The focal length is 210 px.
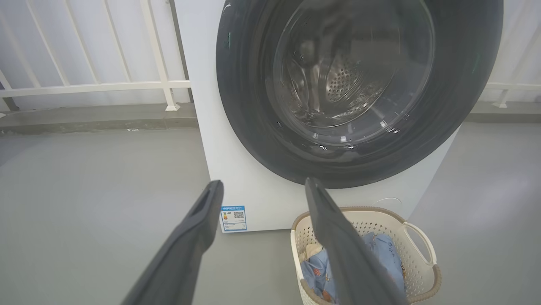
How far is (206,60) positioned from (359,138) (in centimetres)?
35.2

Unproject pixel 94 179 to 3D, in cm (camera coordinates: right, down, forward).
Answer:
(-69.0, 12.8, 80.1)

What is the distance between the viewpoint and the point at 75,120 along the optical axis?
1.028 m

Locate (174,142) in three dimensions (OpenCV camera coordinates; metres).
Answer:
(-0.469, -0.019, 1.027)

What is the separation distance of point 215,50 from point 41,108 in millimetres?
1405

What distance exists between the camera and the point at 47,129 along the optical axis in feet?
3.416

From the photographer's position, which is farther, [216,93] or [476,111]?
[476,111]

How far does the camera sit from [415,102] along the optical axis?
41.2 centimetres

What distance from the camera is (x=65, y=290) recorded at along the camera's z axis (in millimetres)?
473

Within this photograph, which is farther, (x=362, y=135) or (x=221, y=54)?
(x=362, y=135)

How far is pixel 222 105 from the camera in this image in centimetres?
38.7

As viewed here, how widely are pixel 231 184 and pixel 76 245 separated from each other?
1.676 ft

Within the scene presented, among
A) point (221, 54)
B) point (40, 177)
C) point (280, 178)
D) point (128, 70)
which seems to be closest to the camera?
point (221, 54)

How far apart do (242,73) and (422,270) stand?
0.537 metres

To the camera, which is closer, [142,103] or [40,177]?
[40,177]

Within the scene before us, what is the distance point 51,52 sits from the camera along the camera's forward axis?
903 mm

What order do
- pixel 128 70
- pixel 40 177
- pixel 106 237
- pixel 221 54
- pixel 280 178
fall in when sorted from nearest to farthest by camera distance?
pixel 221 54 → pixel 280 178 → pixel 106 237 → pixel 40 177 → pixel 128 70

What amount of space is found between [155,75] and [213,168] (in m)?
0.856

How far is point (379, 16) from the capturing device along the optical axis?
34.0 centimetres

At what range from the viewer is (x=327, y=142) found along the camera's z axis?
46.6cm

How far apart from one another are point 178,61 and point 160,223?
774 millimetres

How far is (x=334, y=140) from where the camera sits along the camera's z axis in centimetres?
47.1

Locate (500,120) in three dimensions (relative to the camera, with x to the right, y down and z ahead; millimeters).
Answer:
(1412, -162, 1208)
